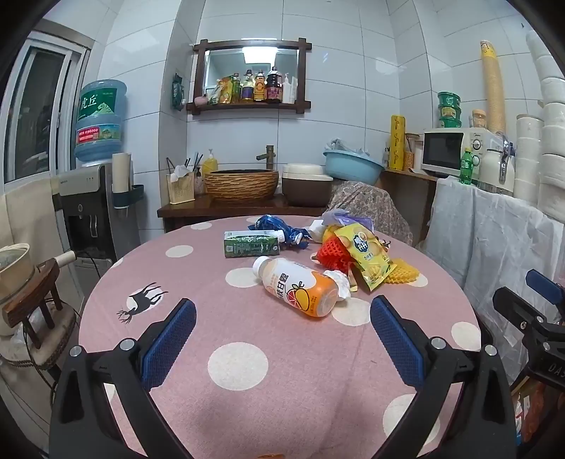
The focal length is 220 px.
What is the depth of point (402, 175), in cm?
131.6
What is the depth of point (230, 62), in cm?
104.7
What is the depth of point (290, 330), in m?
0.272
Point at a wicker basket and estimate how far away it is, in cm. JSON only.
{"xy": [226, 185], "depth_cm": 93.4}
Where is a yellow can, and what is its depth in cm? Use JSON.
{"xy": [397, 121], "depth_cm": 107.6}
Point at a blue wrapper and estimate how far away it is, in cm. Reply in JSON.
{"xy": [299, 238], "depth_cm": 47.9}
